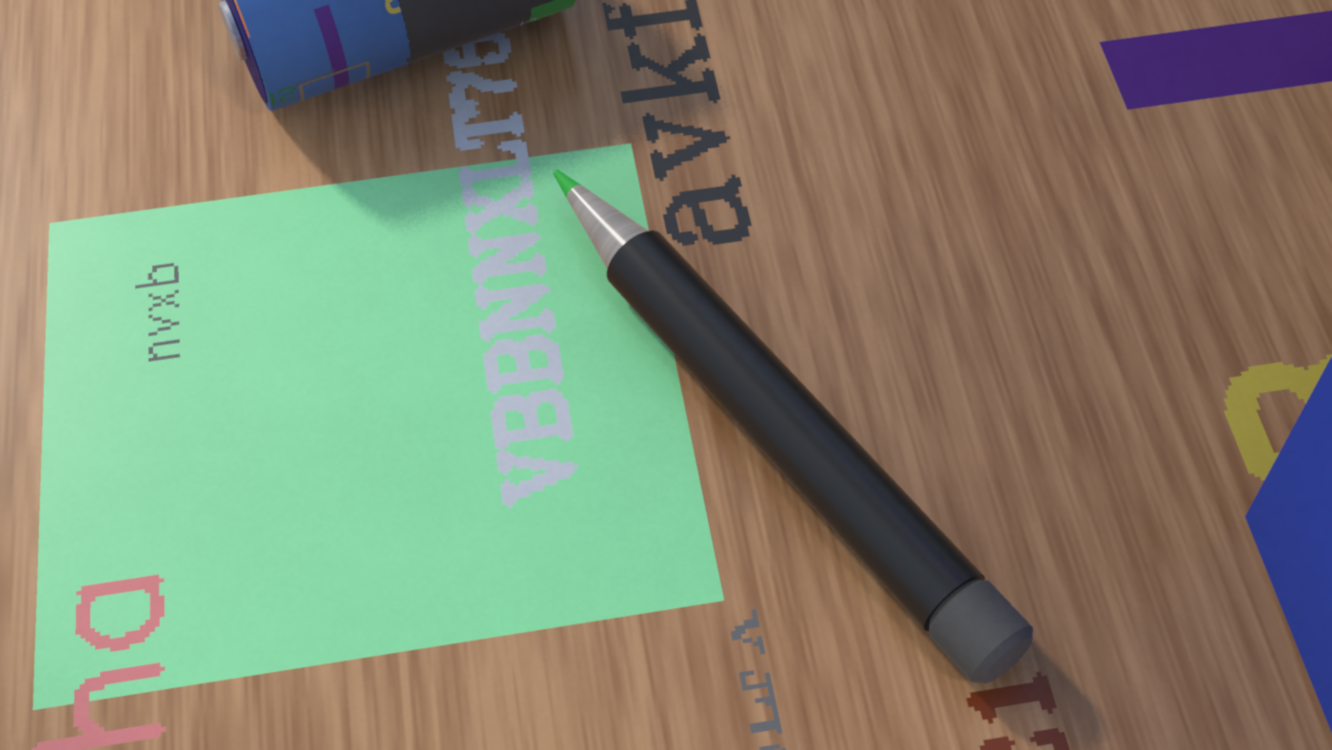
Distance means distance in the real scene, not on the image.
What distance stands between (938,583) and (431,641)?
64 mm

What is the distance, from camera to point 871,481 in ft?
0.728

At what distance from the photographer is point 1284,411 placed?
238mm

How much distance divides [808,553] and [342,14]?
0.103m

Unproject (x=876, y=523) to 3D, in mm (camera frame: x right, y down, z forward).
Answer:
(26, 19, 219)

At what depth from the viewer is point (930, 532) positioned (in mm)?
218

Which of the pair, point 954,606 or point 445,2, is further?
point 445,2

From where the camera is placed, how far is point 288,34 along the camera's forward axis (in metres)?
0.253

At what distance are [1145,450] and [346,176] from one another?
0.401ft

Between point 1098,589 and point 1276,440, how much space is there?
35 millimetres

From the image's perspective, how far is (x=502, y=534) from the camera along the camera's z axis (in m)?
0.230

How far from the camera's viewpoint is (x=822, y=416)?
0.228 m

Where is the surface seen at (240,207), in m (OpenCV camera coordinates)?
(-0.063, -0.025, 0.261)

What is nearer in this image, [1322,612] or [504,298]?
[1322,612]

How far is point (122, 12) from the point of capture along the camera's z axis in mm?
283

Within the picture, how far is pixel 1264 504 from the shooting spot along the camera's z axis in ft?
0.727

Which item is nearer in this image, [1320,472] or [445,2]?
[1320,472]
